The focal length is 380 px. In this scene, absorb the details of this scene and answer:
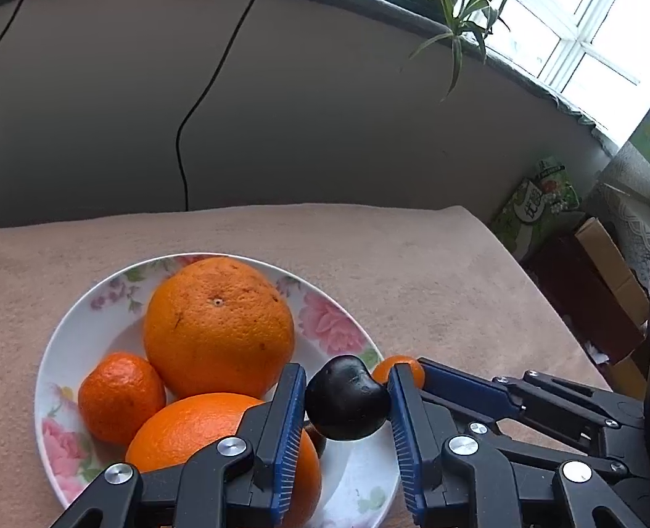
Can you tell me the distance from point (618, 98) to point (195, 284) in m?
2.083

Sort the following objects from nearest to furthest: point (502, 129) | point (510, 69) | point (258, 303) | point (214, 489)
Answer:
point (214, 489)
point (258, 303)
point (510, 69)
point (502, 129)

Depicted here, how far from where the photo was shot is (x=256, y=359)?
0.153 meters

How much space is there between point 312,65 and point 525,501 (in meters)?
0.414

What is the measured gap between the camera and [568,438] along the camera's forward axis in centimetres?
14.0

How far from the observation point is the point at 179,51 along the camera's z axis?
29.7 cm

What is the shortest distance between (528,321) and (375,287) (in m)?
0.169

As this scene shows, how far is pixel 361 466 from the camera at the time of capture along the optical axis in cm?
16.3

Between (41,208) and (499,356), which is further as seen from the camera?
(41,208)

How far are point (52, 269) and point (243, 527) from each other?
21.4 centimetres

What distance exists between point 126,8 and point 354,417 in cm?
35.6

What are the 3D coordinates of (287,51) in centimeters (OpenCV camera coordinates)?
(-4.1, -22.0, 34.8)

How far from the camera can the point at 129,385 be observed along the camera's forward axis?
0.128 m

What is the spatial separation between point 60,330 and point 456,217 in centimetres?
40.8

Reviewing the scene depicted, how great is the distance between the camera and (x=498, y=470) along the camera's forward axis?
0.064 metres

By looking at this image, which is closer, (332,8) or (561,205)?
(332,8)

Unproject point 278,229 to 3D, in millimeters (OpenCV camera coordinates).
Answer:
(-37, -27, 300)

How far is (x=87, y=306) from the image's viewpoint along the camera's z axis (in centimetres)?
16.3

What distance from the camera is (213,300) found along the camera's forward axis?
157mm

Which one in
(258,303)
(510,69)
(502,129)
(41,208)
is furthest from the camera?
(502,129)

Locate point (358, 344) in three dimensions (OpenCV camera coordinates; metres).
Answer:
(0.019, 0.045, 0.209)

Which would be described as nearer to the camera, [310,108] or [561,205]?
[310,108]

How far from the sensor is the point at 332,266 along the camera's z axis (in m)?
0.292
